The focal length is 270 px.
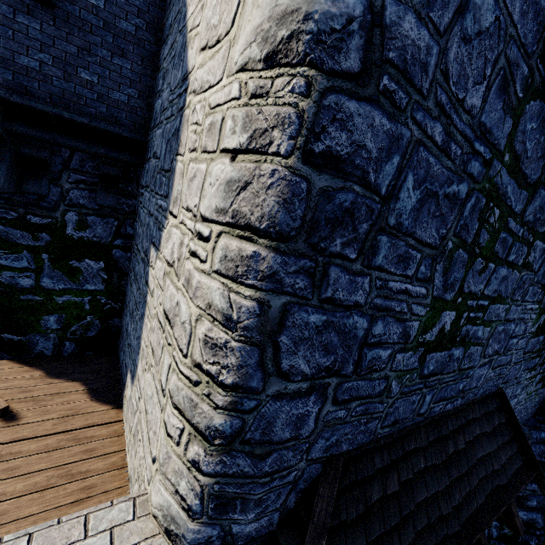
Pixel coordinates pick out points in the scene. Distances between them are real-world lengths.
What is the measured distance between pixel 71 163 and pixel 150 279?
2989 mm

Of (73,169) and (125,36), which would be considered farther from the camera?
(73,169)

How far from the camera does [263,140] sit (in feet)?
5.04

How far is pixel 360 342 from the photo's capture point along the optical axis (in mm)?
2166

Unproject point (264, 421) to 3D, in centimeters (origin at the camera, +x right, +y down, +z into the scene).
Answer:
(-6, 108, 197)

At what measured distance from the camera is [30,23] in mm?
3631

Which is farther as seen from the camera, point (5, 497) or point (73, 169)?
point (73, 169)

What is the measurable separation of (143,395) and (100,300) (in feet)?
10.7

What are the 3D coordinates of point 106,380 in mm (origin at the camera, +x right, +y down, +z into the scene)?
(-3205, 2074, 5246)

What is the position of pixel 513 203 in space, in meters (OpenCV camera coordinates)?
(2.39, -0.68, 2.70)

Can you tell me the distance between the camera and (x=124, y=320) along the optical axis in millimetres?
5562

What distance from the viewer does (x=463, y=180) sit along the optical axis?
2123 millimetres

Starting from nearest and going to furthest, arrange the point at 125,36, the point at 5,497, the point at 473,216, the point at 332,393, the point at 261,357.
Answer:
the point at 261,357 → the point at 332,393 → the point at 473,216 → the point at 5,497 → the point at 125,36

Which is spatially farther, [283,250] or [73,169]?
[73,169]

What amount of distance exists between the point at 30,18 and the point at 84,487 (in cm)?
617

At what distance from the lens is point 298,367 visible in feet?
6.18

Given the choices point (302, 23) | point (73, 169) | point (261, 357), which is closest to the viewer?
point (302, 23)

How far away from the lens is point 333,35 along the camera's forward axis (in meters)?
1.36

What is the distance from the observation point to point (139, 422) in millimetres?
3371

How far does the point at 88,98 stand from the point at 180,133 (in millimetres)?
2712

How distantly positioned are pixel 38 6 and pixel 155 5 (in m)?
1.53

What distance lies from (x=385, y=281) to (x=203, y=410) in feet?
5.40

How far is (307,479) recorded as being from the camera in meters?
2.49
